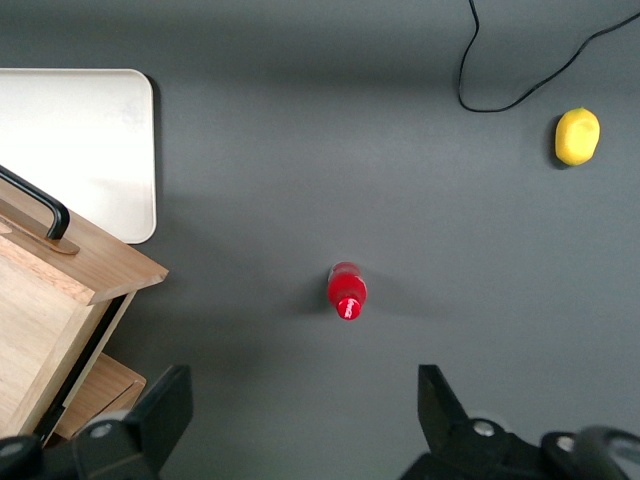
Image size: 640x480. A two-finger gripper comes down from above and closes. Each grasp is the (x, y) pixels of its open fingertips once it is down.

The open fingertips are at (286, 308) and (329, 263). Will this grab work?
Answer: No

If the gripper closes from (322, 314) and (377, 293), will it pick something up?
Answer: Yes

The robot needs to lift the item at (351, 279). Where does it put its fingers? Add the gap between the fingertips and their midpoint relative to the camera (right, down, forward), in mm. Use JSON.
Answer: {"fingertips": [[325, 302], [369, 293]], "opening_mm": 53, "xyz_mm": [27, 68, 459]}

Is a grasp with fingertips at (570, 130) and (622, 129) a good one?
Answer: No

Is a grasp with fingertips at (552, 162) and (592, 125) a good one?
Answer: Yes

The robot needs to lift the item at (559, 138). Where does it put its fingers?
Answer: [[566, 109], [570, 168]]

